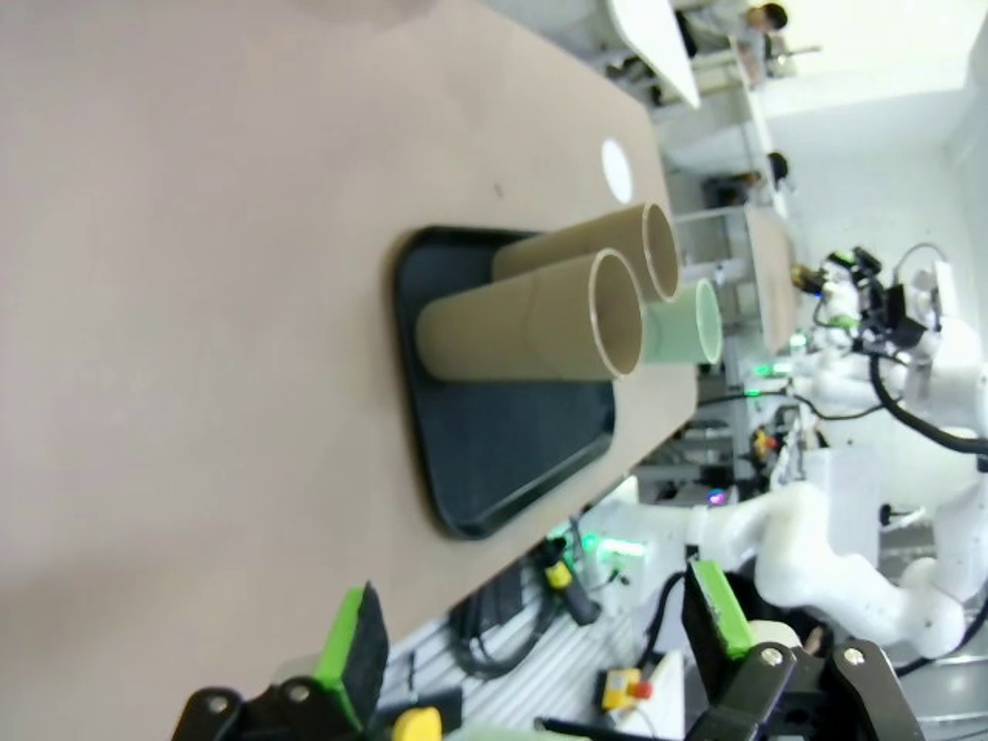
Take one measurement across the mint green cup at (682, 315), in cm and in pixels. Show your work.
Physical span ≈ 7.6 cm
Edge pixels: (682, 286), (682, 362)
Span in the image = 362 - 286 = 76 px
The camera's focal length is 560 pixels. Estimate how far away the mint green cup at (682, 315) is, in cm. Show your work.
Depth = focal length * physical span / span in the image = 560 * 7.6 / 76 = 56.0 cm
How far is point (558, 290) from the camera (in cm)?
34.6
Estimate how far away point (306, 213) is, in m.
0.358
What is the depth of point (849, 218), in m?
4.140
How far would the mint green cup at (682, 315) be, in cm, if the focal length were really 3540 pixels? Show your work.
Depth = focal length * physical span / span in the image = 3540 * 7.6 / 76 = 354.0 cm
